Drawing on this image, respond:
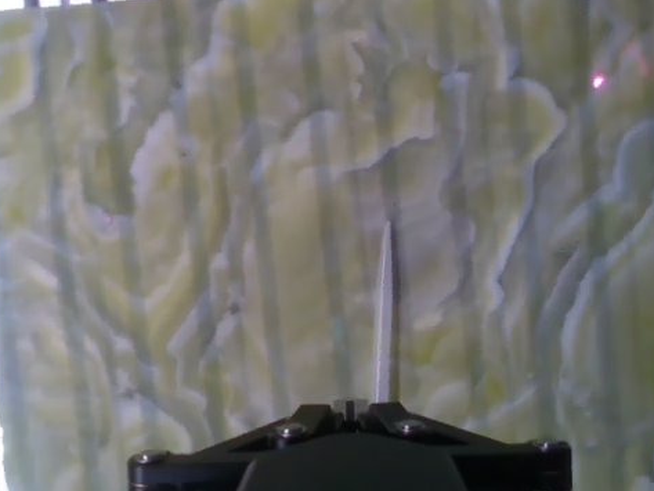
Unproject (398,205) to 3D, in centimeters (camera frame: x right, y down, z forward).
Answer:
(4.3, -2.4, 37.3)

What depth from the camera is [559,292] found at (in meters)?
0.372

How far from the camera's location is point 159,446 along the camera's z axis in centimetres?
39.1

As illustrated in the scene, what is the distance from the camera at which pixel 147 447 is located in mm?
391

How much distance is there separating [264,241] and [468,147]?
13.4 centimetres

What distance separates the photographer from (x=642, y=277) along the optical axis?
369 mm

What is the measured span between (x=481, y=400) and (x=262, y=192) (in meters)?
0.184

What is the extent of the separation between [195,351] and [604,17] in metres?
0.316

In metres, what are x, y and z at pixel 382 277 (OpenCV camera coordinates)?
(0.033, 0.019, 0.376)

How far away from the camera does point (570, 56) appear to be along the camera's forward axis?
1.191 ft

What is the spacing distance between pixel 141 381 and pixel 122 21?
0.703ft

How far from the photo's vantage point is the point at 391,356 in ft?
1.246

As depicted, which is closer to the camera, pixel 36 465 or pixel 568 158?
pixel 568 158

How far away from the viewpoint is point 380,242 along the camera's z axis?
375 mm

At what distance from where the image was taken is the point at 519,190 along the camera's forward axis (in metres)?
0.369

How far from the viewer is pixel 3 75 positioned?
380 millimetres

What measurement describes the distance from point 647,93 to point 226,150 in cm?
25.3

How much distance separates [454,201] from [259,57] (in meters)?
0.144

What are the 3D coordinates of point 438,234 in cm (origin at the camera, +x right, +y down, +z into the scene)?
(6.8, -0.7, 37.3)

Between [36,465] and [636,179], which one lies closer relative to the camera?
[636,179]
